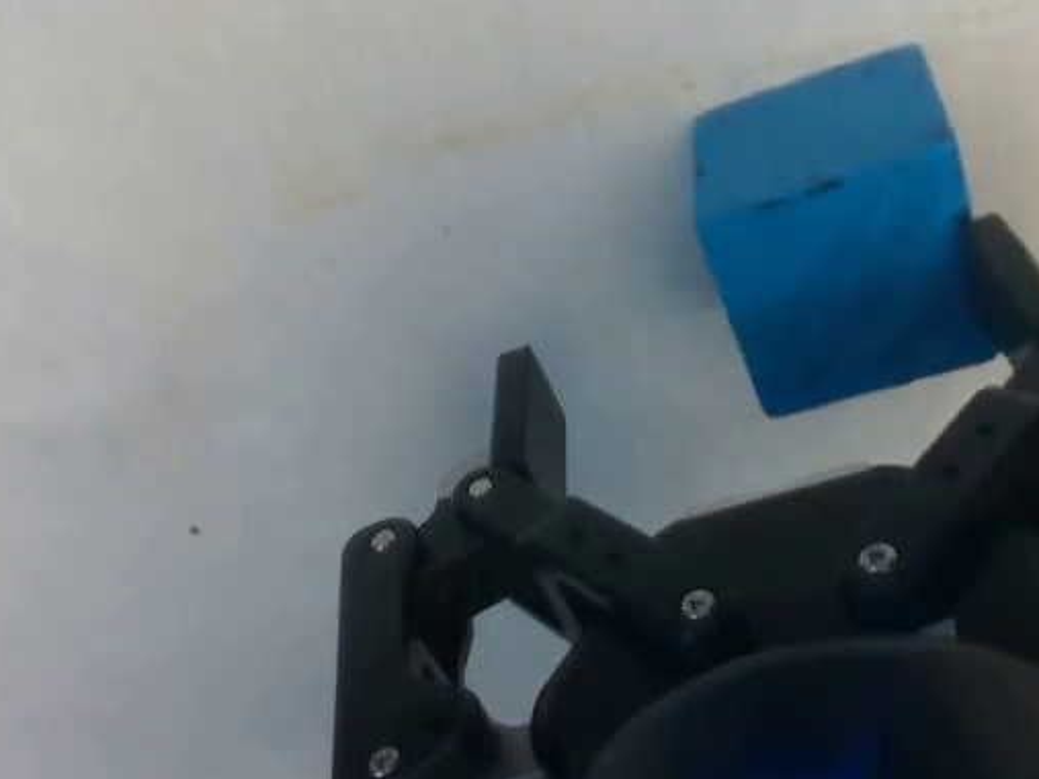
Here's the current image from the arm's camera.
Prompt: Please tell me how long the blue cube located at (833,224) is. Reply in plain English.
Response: My estimate is 0.068 meters.

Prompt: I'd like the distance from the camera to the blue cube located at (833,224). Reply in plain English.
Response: It's about 0.223 meters away.

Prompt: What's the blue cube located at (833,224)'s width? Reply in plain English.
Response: 0.047 meters

